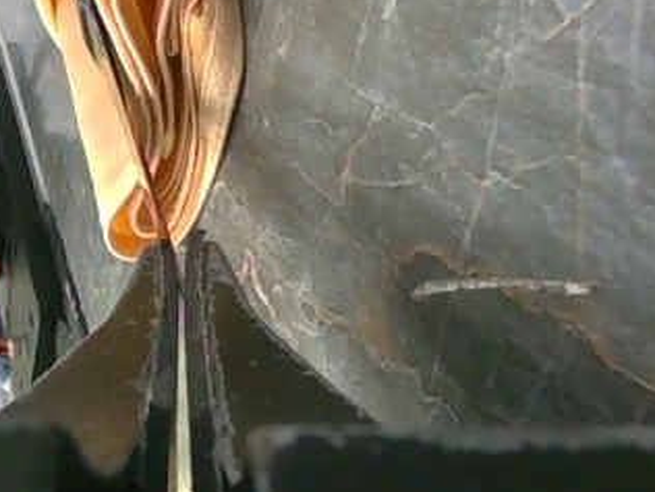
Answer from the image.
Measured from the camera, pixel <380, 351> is 5.6 inches away.
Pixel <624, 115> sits 3.8 inches from the camera.
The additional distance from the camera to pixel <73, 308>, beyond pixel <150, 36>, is 5.7 inches.
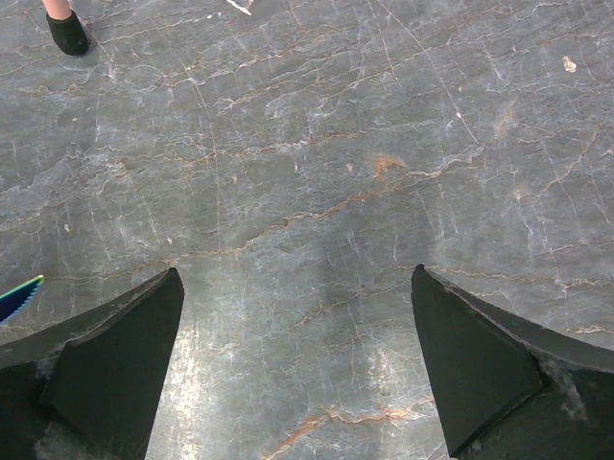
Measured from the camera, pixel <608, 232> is 9.4 inches away.
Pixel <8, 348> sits 3.1 inches from the camera.
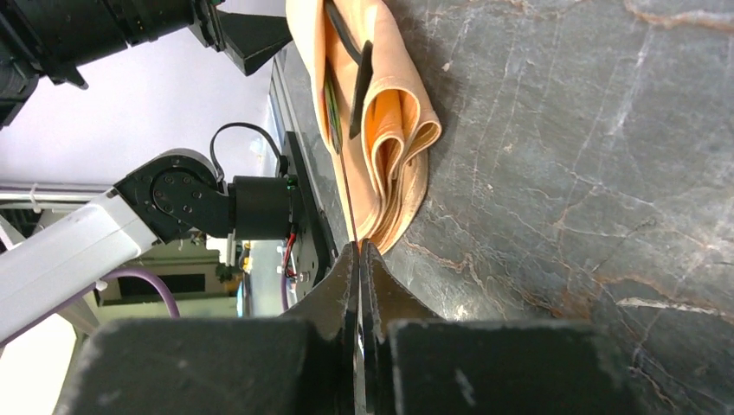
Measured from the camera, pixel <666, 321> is 3.1 inches away.
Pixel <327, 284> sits 4.0 inches from the camera.
